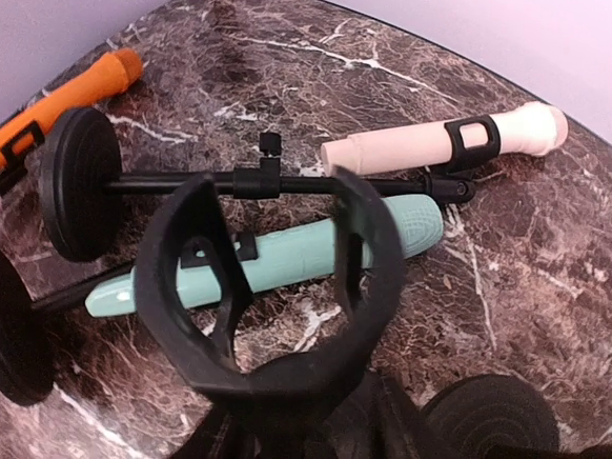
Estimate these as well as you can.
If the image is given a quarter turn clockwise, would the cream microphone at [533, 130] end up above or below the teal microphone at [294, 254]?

Below.

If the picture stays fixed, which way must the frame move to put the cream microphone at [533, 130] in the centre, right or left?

Right.

